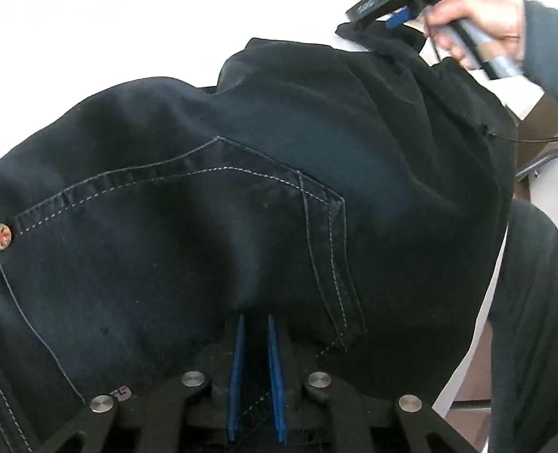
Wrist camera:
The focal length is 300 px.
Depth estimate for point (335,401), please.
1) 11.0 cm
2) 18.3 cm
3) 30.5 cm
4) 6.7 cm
4
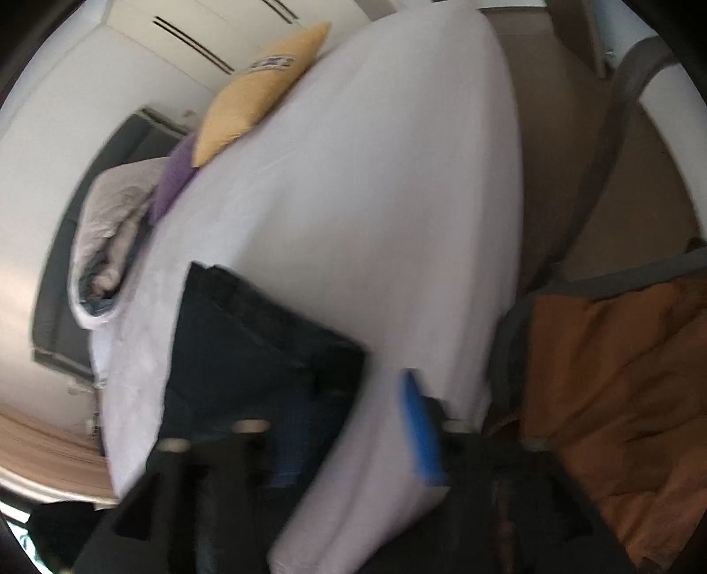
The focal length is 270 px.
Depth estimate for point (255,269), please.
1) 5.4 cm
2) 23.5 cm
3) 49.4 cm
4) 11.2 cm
2
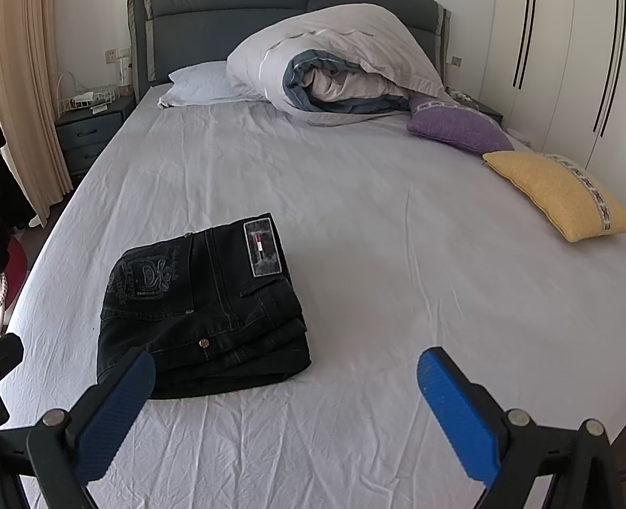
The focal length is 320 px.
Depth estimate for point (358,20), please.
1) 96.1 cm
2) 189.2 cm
1
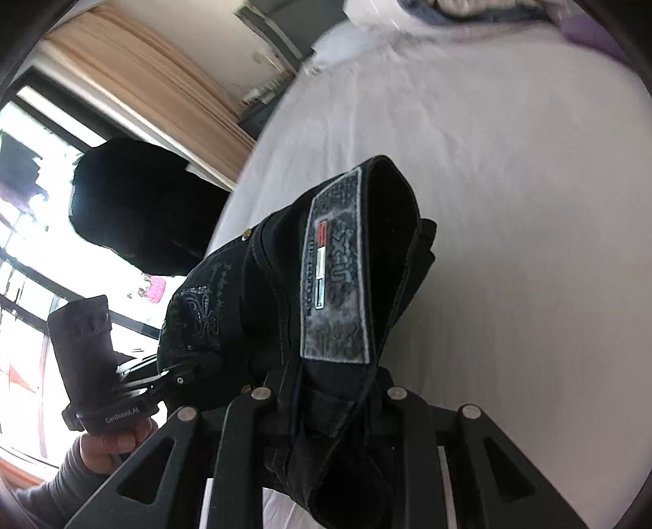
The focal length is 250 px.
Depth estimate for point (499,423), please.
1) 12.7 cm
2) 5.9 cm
1
